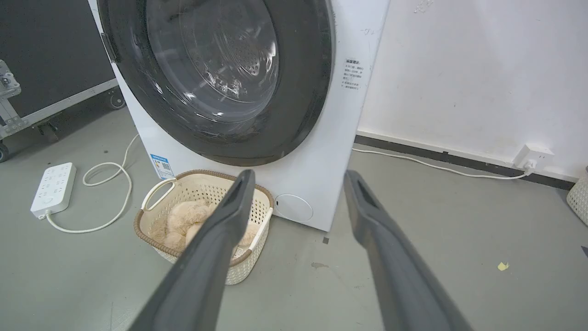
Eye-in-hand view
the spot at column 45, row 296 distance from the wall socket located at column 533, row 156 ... 1.562 m
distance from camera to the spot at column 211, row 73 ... 0.520 m
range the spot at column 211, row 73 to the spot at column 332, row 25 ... 0.315 m
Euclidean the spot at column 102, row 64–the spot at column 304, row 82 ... 1.212 m
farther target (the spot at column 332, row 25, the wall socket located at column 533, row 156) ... The wall socket located at column 533, row 156
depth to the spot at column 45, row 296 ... 0.506 m
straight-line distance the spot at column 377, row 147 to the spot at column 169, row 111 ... 0.842 m
